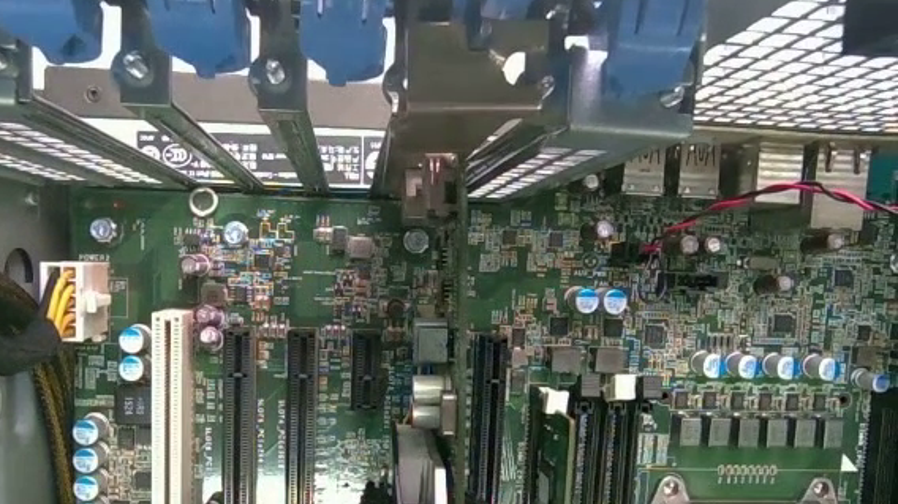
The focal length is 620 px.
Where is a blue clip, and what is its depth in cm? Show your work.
Position in the image: (195, 3)
Opposite edges: (151, 15), (244, 3)
Size in the image = sqrt((244 - 151)**2 + (15 - 3)**2) = 94 px
True size ~ 1.2 cm
Depth = focal length * true size / size in the image = 620 * 1.2 / 94 = 7.9 cm
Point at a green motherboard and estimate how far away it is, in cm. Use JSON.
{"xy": [331, 264], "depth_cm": 20.3}
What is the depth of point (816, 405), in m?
0.217
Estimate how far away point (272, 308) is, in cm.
20.3
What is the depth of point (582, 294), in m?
0.201
